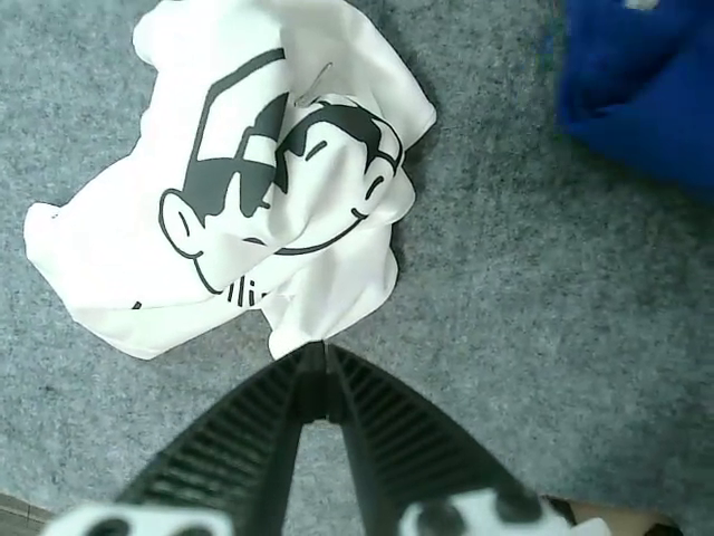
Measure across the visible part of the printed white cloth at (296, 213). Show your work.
Real span: about 12.6 cm
Opposite edges: (141, 122), (396, 272)
Span in the image = sqrt((396 - 141)^2 + (272 - 122)^2) = 296 px
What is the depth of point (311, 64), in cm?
20.8
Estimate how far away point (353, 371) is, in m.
0.120
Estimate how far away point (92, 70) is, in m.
0.266
